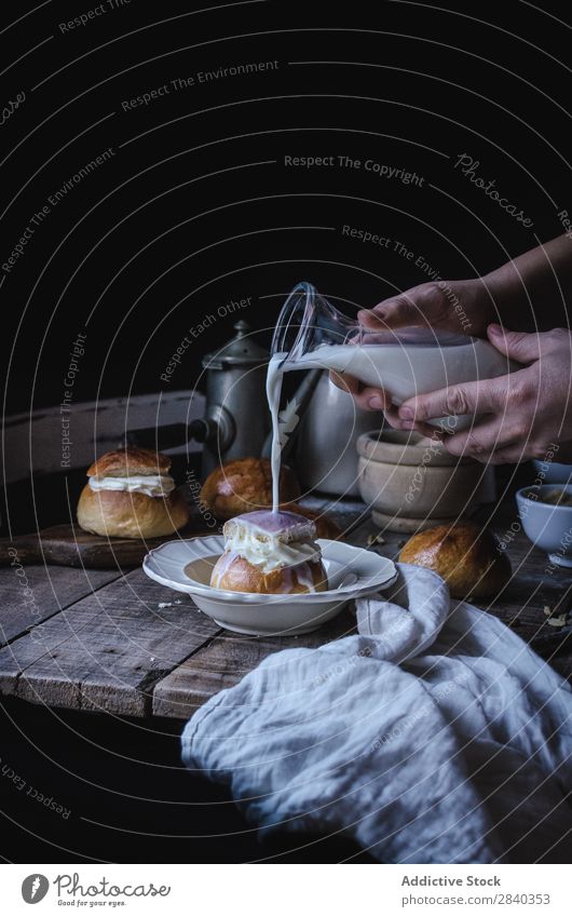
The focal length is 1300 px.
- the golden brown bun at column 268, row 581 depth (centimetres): 105
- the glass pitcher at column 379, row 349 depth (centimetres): 108
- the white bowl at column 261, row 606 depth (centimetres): 103
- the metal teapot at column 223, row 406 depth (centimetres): 152
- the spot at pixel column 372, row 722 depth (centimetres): 94
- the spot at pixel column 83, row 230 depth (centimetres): 165
